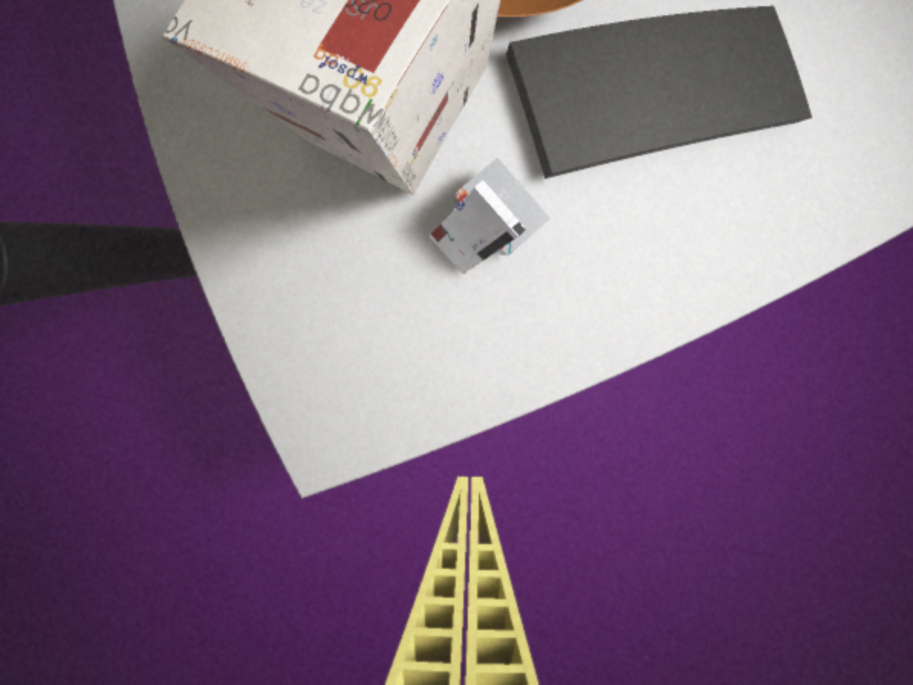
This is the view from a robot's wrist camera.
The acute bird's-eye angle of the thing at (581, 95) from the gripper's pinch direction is 17 degrees.
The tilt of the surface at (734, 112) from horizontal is 0 degrees.
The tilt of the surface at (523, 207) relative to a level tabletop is 0 degrees.
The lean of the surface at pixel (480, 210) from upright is 25 degrees.
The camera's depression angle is 80 degrees.
